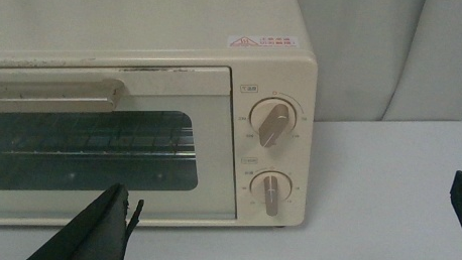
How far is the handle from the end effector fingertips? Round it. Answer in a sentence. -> From the end effector fingertips to the handle it is 25 centimetres.
